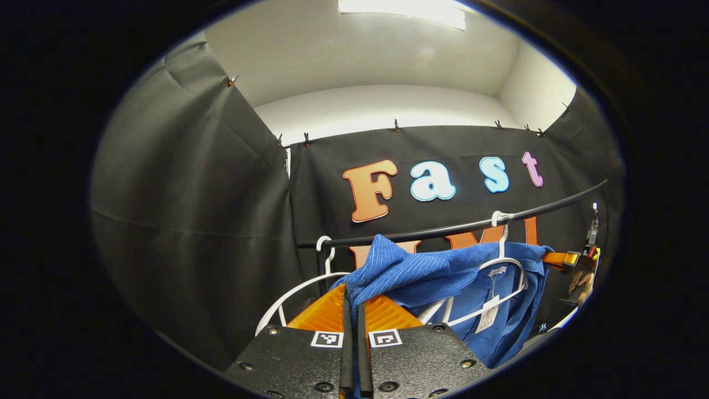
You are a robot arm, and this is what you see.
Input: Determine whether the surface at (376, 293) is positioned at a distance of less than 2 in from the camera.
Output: no
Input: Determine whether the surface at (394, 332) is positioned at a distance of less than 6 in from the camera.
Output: yes
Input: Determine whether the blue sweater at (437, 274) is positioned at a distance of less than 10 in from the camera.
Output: yes
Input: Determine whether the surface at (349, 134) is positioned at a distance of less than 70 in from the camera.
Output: yes
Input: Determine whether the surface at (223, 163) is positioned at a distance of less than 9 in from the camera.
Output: no
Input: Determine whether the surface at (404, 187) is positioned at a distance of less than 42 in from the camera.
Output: yes
